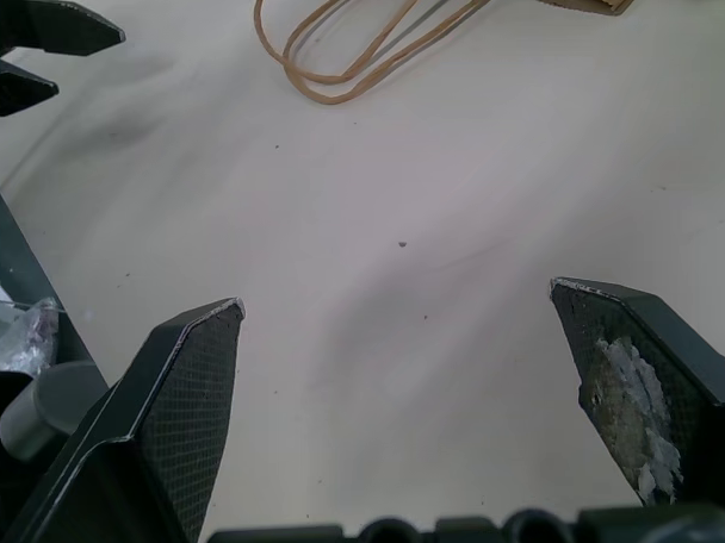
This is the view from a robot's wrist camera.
Give me the range from the camera to the surface at (x=687, y=262). Reply in plain English.
As far as I can tell, the surface at (x=687, y=262) is 133 mm from the camera.
Need to know the nearer one: the surface at (x=90, y=178) or the surface at (x=11, y=158). Reply in plain English.
Measured from the camera, the closer of the surface at (x=90, y=178) and the surface at (x=11, y=158) is the surface at (x=90, y=178).
The surface at (x=316, y=272) and the surface at (x=193, y=395): distance? Reply in plain English.
In the real scene, the surface at (x=316, y=272) and the surface at (x=193, y=395) are separated by 103 mm, point to point.
